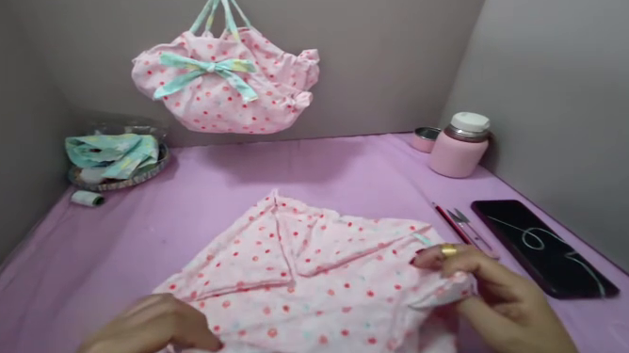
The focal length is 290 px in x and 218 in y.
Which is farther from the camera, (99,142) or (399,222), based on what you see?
(99,142)

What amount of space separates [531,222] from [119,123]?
74.2 centimetres

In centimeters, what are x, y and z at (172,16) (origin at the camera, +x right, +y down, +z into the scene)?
(-28.0, -41.4, 47.7)

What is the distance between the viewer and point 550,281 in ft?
1.43

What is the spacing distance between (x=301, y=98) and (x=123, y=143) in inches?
13.35

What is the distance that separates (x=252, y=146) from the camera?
0.66 meters

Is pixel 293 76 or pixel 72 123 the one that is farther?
pixel 72 123

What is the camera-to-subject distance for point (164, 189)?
0.53 m

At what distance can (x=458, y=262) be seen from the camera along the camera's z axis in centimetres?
26.2

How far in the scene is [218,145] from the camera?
2.170 feet

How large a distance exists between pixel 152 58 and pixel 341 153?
1.420 feet

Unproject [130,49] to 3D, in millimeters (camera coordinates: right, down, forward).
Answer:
(-360, -321, 480)

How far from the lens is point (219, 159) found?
1.994 feet

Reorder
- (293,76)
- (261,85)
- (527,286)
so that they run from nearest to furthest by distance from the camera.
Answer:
(527,286) < (261,85) < (293,76)

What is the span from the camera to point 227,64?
0.35 metres

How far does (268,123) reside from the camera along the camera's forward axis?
1.441 feet

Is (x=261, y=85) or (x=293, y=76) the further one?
(x=293, y=76)

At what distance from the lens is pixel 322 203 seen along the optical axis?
1.738 ft

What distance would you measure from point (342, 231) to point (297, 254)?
2.93 inches

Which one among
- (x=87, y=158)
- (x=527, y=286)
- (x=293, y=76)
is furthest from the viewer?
(x=87, y=158)

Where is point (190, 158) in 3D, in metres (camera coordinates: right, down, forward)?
(-0.264, -0.047, 0.606)

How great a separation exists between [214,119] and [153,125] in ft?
0.76

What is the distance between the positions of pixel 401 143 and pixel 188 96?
47.3 centimetres
